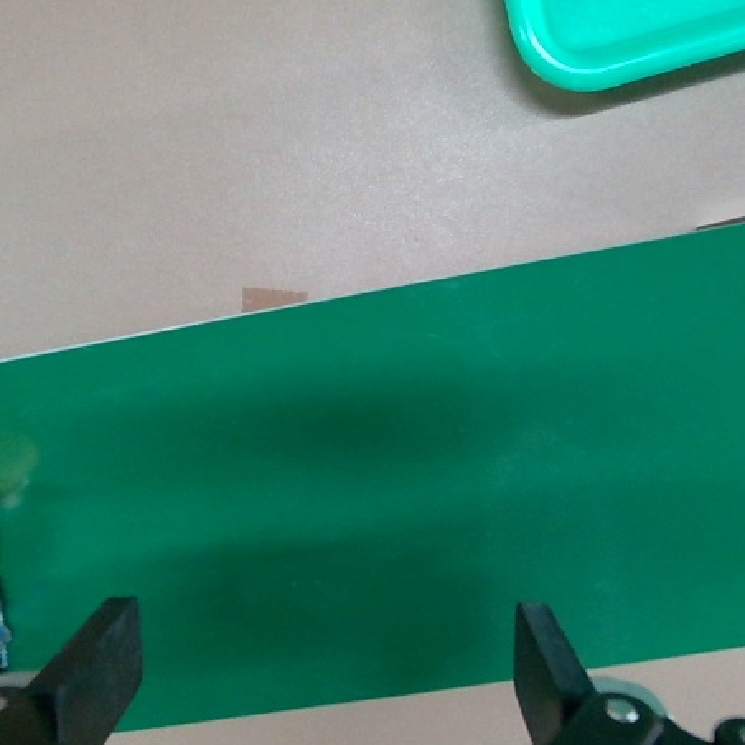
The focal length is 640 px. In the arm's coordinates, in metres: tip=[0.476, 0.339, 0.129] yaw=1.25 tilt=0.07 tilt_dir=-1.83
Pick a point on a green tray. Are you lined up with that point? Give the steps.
Green tray: pixel (589, 38)
Where the gripper would land: (354, 531)
Gap right in the image ≈ 0.095 m
Gap up in the image ≈ 0.191 m
Image right, in the arm's axes = (cos(yaw), sin(yaw)) = (cos(1.25), sin(1.25)) = (0.315, 0.949)
Image up, in the arm's axes = (-sin(yaw), cos(yaw)) = (-0.949, 0.315)
Move = gap right × image right + gap up × image up = 0.095 × (0.315, 0.949) + 0.191 × (-0.949, 0.315) = (-0.151, 0.150) m
Target = tip + move = (0.476, 0.339) + (-0.151, 0.150) = (0.325, 0.489) m
Length of the move = √((-0.151)² + 0.150²) = 0.213 m
Lined up (within 0.02 m)? 0.213 ≥ 0.02, so no
